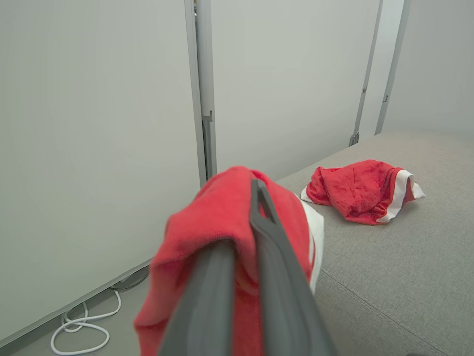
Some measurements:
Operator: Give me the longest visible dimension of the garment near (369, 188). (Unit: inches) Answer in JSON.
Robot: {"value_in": 7.3}
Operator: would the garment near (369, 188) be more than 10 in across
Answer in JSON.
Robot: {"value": false}
